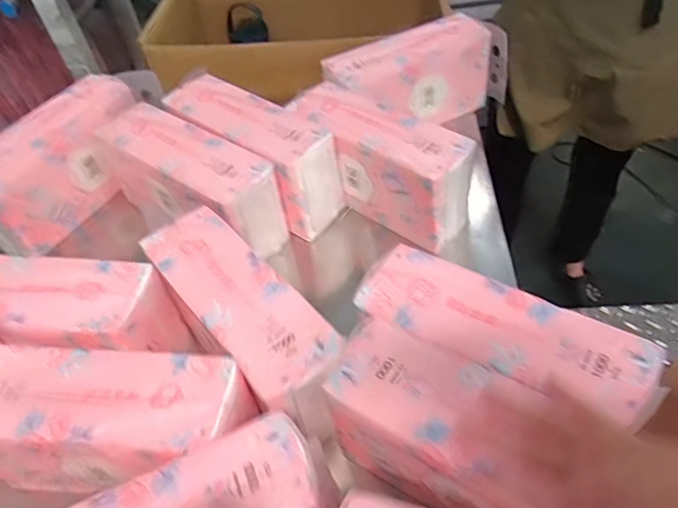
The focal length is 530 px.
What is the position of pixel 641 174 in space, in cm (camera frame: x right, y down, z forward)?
(109.5, -28.9, 188.0)

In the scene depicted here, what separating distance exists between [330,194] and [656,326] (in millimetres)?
683

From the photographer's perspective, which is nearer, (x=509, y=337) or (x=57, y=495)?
(x=509, y=337)

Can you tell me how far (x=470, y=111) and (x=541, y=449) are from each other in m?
0.66

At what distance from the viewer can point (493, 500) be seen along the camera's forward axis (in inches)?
15.21

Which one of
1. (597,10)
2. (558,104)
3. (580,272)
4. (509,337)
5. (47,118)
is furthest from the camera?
(580,272)

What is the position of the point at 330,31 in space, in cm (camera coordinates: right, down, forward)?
(-1.9, -51.5, 123.4)

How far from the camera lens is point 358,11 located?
118.8 centimetres

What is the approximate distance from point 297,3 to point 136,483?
3.544 feet

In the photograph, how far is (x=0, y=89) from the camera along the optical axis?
4.901 feet

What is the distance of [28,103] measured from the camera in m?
1.52

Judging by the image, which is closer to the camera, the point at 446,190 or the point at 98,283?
the point at 98,283

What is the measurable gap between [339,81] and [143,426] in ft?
1.71

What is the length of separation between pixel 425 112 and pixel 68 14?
0.90 meters

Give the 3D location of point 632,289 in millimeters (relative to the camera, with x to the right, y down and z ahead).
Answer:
(869, 105, 1537)

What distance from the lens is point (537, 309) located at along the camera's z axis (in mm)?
462

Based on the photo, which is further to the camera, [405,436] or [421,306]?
[421,306]

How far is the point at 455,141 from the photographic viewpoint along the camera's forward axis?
2.078 ft

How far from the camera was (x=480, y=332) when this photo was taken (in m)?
0.46

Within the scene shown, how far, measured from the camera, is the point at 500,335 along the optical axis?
0.45 m

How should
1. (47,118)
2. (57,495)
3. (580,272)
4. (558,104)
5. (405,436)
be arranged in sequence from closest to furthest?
(405,436) < (57,495) < (47,118) < (558,104) < (580,272)

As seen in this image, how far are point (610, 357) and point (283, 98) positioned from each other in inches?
29.05

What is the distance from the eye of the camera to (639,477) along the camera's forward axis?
314 mm
